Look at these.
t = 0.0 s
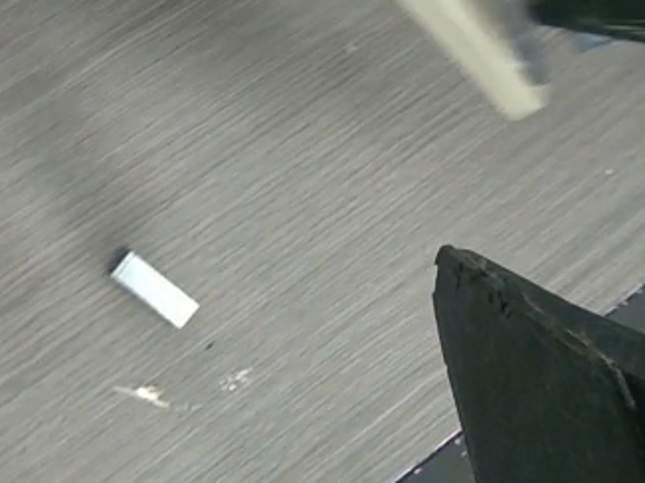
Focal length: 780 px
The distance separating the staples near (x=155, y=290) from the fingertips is 164 mm.
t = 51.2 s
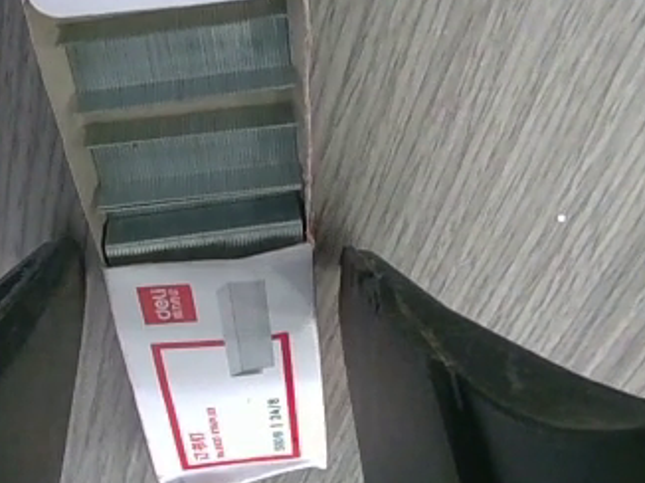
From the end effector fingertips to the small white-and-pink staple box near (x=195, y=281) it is 10 mm.
